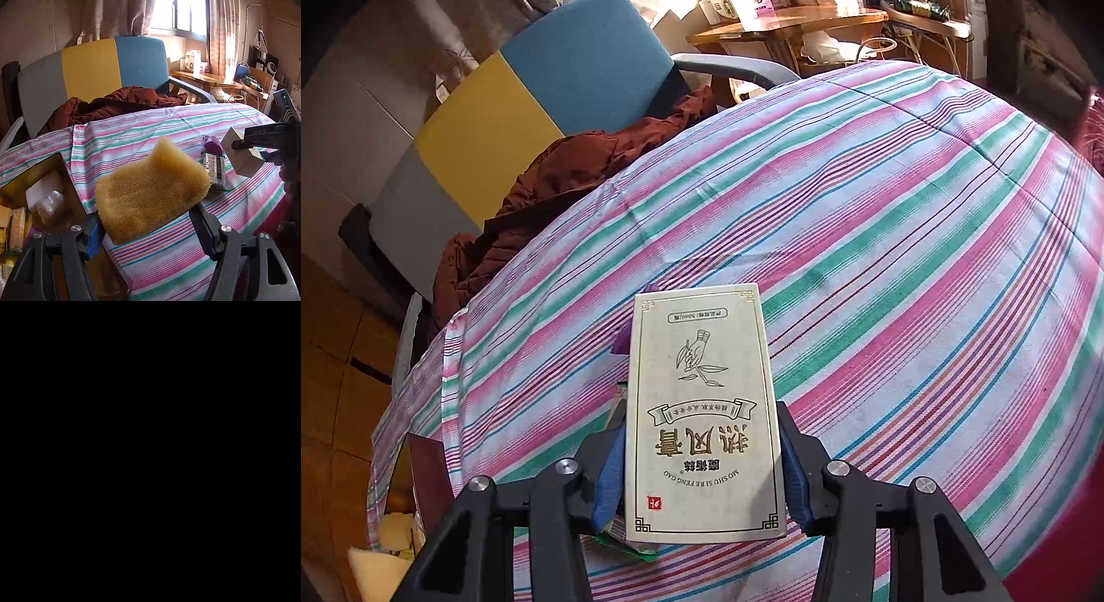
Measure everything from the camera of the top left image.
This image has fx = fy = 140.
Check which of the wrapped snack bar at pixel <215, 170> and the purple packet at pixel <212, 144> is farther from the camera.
purple packet

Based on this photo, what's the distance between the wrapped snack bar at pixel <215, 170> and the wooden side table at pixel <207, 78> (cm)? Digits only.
101.9

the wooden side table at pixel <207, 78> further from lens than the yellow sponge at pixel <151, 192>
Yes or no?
yes

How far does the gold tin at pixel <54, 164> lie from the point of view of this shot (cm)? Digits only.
24.9

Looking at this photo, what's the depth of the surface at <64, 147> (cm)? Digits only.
34.4

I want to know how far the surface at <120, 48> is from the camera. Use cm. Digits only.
77.6

